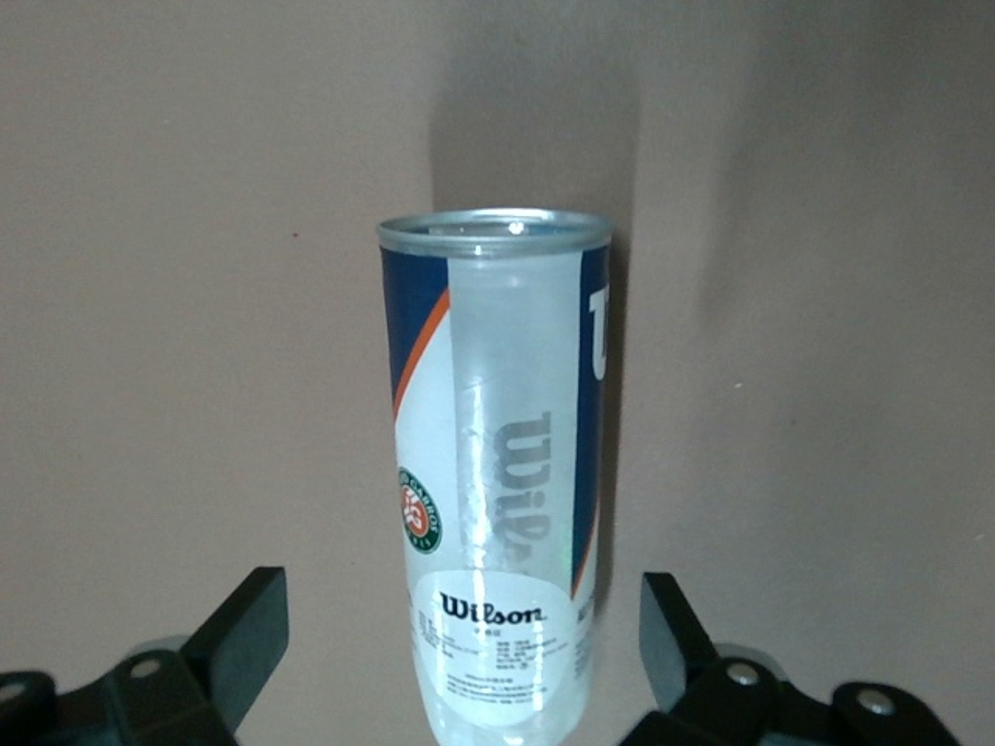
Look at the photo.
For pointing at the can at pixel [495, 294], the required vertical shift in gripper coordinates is up.
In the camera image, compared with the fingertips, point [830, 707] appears lower.
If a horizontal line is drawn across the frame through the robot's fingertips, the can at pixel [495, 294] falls above it.
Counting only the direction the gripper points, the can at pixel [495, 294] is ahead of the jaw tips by 7 mm.
